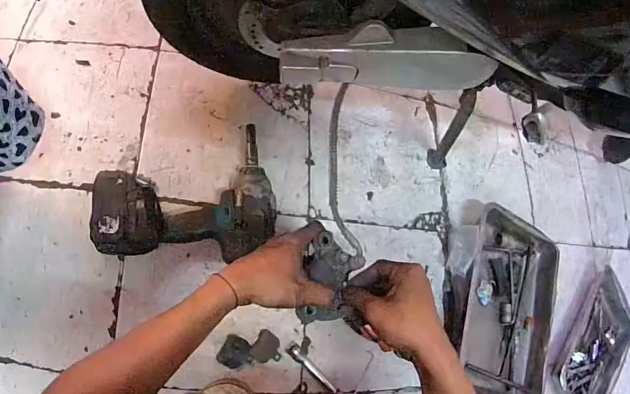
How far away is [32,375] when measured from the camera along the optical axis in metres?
0.477

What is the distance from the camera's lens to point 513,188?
3.084 ft

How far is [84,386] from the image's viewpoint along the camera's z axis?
0.302 meters

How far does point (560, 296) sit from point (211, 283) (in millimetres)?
862

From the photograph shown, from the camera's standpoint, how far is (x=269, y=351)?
62.6 centimetres

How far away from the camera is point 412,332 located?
1.279 ft

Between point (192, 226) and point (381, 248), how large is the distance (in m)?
0.350

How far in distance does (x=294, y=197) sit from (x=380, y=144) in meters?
0.227

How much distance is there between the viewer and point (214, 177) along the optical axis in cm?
69.2

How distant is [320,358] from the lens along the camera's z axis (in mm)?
656

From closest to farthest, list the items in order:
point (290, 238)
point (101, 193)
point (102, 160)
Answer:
point (290, 238), point (101, 193), point (102, 160)

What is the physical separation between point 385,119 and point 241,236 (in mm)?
418

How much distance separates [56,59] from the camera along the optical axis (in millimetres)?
639

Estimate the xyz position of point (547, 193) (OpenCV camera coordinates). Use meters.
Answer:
(0.630, -0.006, 0.987)

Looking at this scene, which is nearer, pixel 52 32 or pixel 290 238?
pixel 290 238

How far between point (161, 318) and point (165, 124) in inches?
16.64

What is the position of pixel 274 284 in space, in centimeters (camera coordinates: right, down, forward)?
(-4.1, 9.0, 42.3)

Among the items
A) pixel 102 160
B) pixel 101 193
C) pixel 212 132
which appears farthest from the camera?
pixel 212 132

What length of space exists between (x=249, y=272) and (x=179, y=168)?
1.052ft

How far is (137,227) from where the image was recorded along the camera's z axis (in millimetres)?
546

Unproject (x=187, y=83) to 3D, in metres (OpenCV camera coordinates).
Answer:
(-0.230, -0.212, 0.726)

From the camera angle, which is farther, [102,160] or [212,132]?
[212,132]
